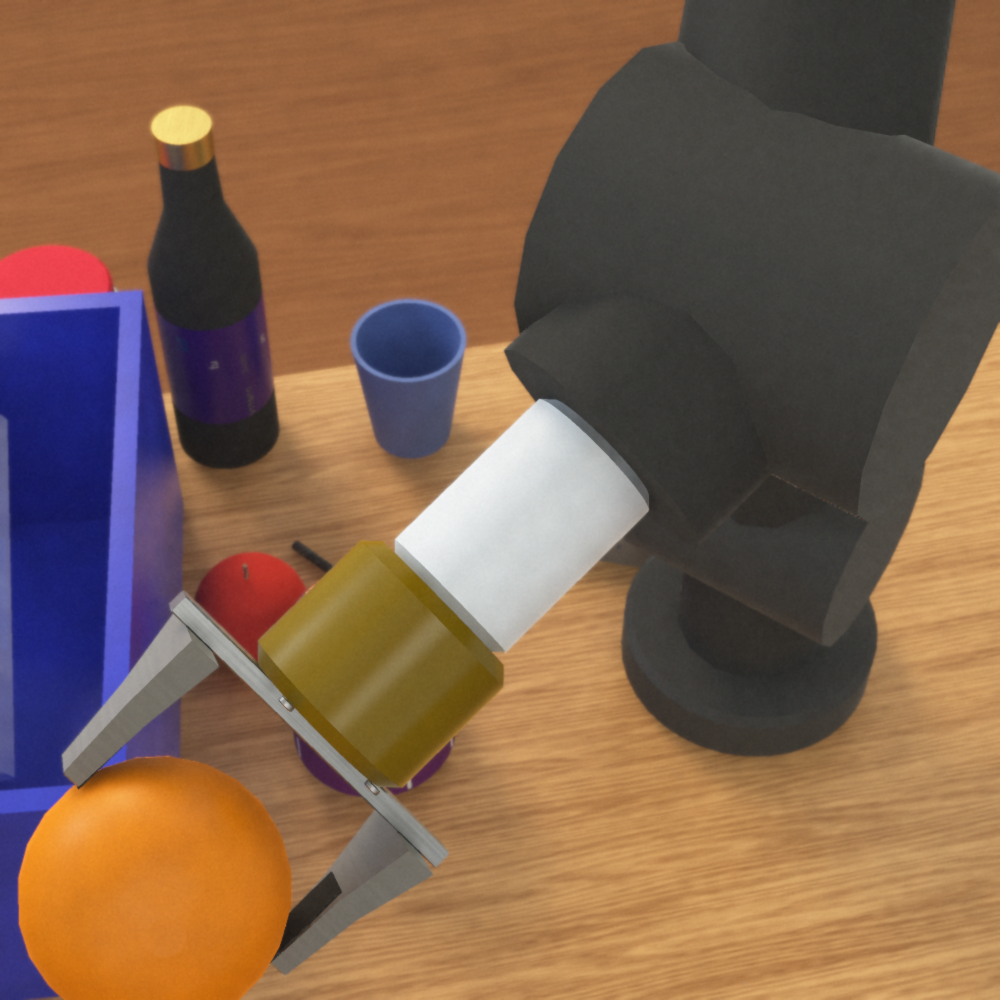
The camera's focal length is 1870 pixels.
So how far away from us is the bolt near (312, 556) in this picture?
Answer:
104.8 centimetres
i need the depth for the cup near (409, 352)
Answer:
110.3 centimetres
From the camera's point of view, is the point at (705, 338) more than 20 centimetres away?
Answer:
yes
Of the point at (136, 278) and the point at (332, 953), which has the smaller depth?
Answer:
the point at (332, 953)
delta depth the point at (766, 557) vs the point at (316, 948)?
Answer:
34.4 centimetres
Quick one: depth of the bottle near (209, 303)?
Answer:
99.4 centimetres
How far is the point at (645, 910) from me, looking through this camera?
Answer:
91.8 centimetres
